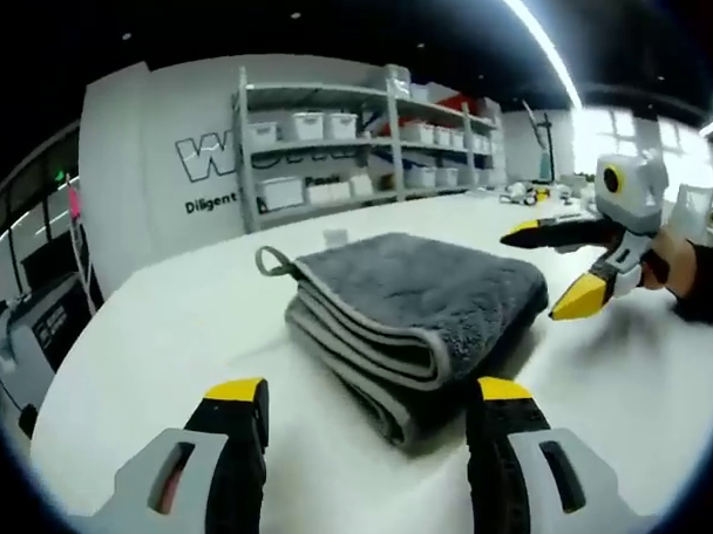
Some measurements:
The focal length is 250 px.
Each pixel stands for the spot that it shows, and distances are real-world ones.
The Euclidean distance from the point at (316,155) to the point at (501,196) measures 7.3ft.
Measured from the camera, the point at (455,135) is 9.9ft away.
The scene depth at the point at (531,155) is 13.4ft.
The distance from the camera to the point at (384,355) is 0.4ft.
